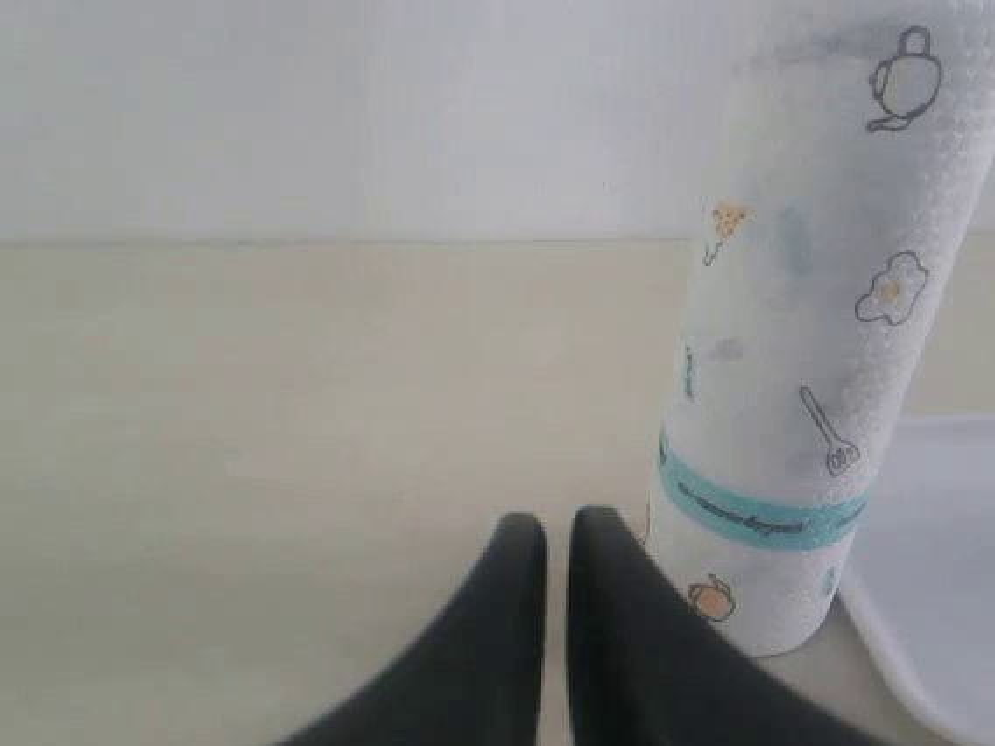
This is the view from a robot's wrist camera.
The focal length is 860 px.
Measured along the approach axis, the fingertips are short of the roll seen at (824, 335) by 14.9 centimetres.
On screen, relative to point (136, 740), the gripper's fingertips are higher.
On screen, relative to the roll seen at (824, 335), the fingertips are lower.
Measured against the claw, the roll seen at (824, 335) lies right.
